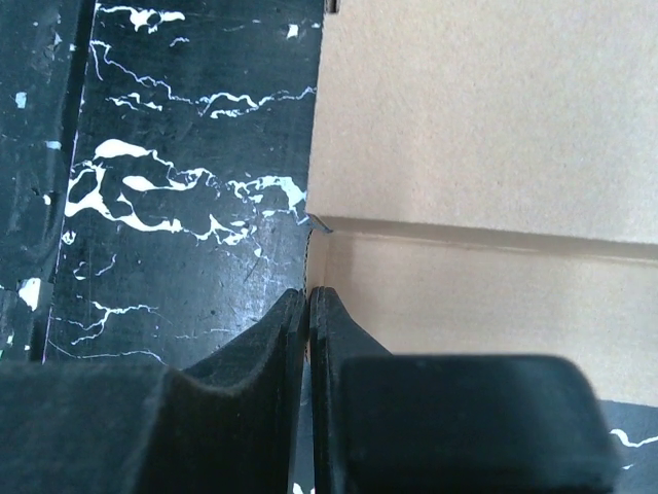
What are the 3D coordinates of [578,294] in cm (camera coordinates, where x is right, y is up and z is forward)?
(10.3, -1.8, 16.6)

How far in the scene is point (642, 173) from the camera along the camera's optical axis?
12.5 centimetres

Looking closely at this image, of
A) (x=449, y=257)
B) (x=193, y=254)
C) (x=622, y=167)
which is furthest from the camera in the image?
(x=193, y=254)

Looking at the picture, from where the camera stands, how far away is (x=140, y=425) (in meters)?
0.030

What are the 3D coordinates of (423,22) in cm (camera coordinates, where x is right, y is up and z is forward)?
(2.9, 7.1, 12.5)

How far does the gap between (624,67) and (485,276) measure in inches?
3.31

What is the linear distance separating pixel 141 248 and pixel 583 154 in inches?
7.10

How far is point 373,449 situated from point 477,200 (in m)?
0.108

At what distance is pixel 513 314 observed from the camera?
0.548ft

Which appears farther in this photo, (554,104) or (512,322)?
(512,322)

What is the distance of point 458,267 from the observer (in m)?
0.165

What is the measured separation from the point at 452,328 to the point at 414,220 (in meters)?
0.065

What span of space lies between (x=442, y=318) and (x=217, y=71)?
0.492 ft

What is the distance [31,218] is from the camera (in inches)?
7.65

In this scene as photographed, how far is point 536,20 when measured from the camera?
0.126 m

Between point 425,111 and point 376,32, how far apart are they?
0.095 feet

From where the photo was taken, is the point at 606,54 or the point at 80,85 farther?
the point at 80,85

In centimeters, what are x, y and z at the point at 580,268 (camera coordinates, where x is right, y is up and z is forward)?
(10.4, -0.7, 16.6)

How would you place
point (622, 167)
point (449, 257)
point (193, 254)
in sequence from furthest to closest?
point (193, 254), point (449, 257), point (622, 167)

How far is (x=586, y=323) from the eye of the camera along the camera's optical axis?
16.6cm

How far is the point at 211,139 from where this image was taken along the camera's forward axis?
18.6 centimetres

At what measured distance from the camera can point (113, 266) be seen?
188mm

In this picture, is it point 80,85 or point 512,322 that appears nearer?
point 512,322
